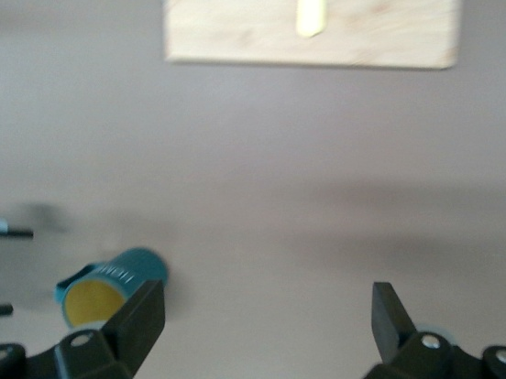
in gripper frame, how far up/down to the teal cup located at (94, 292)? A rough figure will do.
Down 12 cm.

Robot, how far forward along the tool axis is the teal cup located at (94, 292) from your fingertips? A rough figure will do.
23 cm.

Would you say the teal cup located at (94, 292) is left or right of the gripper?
Left.

